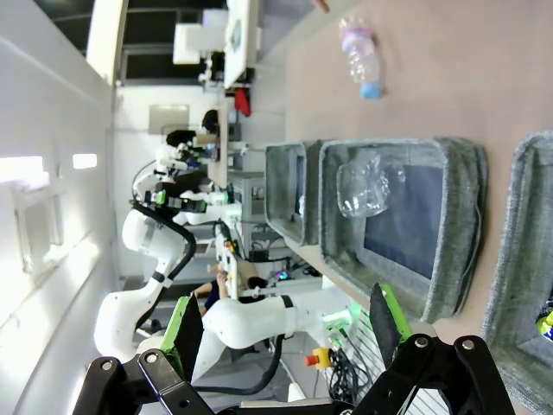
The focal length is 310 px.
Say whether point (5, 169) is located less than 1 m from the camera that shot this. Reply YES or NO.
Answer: NO
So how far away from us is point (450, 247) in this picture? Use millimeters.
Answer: 306 mm
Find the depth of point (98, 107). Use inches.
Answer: 168 in
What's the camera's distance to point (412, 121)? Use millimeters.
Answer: 427 mm
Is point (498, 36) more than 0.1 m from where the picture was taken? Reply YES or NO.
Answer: YES
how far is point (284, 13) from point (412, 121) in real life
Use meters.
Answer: 3.72 m
